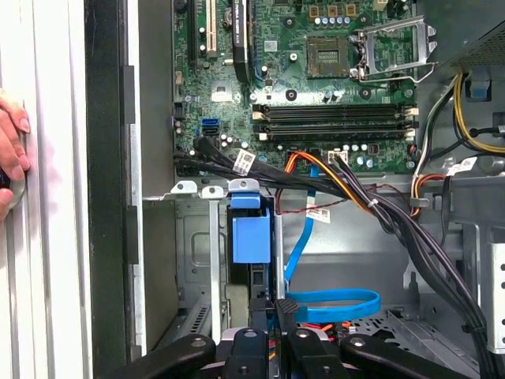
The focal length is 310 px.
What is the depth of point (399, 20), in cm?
30.5
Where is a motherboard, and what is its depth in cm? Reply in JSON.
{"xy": [267, 86], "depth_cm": 31.9}
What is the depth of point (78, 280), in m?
0.345
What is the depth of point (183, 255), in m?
0.333
